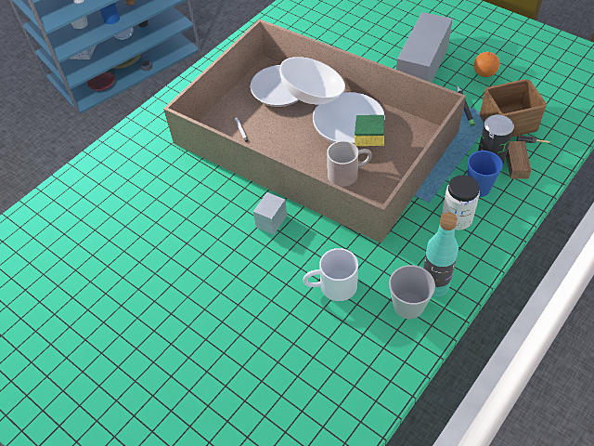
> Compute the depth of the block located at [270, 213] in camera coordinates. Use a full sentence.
The block located at [270, 213] sits 4.8 ft from the camera.
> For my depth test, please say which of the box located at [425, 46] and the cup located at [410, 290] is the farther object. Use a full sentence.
Out of the box located at [425, 46] and the cup located at [410, 290], the one further from the camera is the box.
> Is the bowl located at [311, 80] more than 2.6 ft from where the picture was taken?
Yep.
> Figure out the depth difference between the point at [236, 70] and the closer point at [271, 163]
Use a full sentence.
The difference in camera distance, the point at [236, 70] minus the point at [271, 163], is 0.9 ft.
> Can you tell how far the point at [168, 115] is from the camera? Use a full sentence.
The point at [168, 115] sits 5.2 ft from the camera.
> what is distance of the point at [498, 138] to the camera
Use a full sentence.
The point at [498, 138] has a depth from the camera of 4.9 ft.
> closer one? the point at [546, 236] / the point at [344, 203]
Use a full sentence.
Comparing how far the point at [546, 236] and the point at [344, 203] are from the camera, the nearer is the point at [344, 203].
